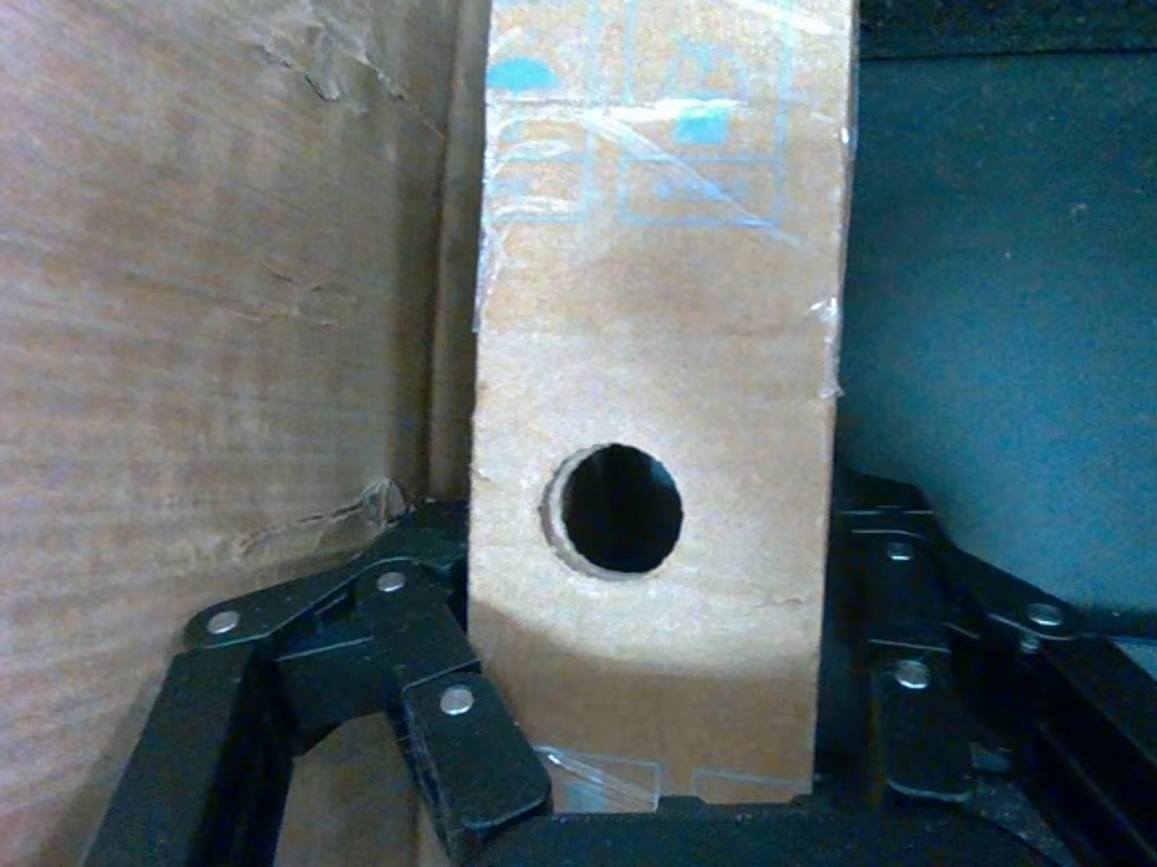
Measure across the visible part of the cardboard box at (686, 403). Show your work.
Physical size: about 5.4 cm
Opposite edges: (477, 395), (833, 409)
Size in pixels = sqrt((833 - 477)^2 + (409 - 395)^2) = 356 px
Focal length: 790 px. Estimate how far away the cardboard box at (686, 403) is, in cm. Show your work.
Depth = focal length * physical size / size in pixels = 790 * 5.4 / 356 = 12.0 cm
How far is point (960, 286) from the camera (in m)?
0.196
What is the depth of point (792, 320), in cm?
11.4
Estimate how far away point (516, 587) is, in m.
0.122
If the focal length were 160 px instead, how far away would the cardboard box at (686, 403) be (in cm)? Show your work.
Depth = focal length * physical size / size in pixels = 160 * 5.4 / 356 = 2.4 cm
